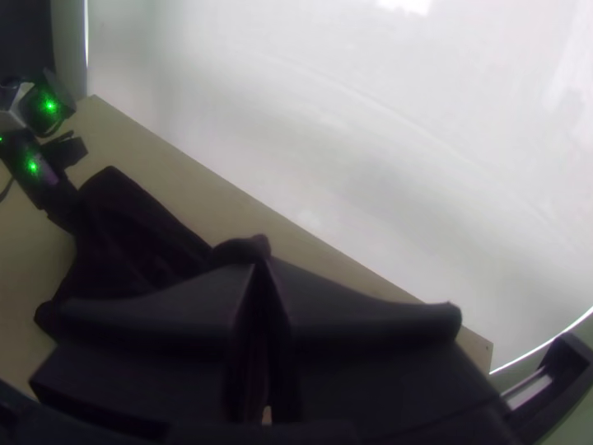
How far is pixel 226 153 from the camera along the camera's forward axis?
67.5cm

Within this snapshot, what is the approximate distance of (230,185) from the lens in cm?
54.0

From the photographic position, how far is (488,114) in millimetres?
348

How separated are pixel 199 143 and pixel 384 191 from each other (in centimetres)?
48.3

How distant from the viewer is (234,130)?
0.62 m

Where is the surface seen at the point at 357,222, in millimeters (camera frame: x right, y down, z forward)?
(133, 3, 604)

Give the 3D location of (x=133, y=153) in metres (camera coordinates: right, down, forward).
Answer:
(-0.346, -0.141, 0.520)

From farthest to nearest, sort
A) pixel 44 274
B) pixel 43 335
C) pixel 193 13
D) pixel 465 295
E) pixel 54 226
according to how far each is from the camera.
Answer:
pixel 465 295
pixel 193 13
pixel 54 226
pixel 44 274
pixel 43 335

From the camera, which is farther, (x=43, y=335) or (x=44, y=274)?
(x=44, y=274)

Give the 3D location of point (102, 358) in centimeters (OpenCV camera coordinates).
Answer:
(-3.0, 2.3, 3.4)

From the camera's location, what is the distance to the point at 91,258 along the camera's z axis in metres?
0.34

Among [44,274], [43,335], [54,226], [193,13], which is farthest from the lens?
[193,13]

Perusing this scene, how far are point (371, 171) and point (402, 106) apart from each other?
141 mm

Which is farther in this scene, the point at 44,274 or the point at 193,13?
the point at 193,13

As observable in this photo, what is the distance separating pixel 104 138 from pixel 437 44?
70.0cm

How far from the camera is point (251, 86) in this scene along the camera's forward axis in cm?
52.5

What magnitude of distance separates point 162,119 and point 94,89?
509 millimetres

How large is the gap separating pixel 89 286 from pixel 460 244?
2.139 feet

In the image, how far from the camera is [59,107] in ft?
0.69

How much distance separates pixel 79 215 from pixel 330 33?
0.46m

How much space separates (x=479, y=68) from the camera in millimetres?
313

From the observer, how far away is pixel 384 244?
1.973ft

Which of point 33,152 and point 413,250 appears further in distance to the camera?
point 413,250
